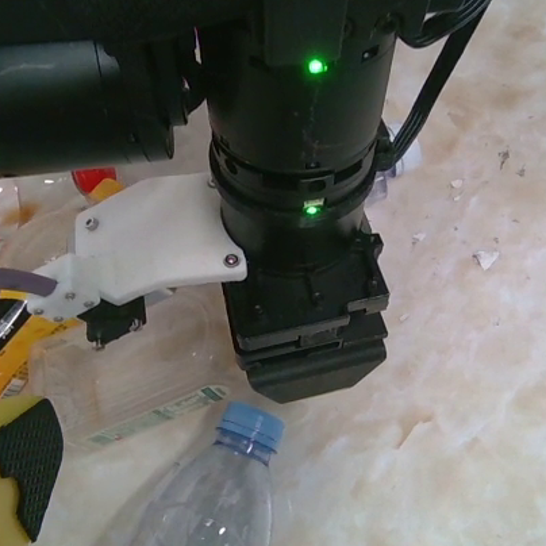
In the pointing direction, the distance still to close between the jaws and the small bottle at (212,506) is 0.094 m.
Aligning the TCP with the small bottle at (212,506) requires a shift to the left.
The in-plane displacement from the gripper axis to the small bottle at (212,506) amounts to 0.049 m to the left and 0.148 m down.
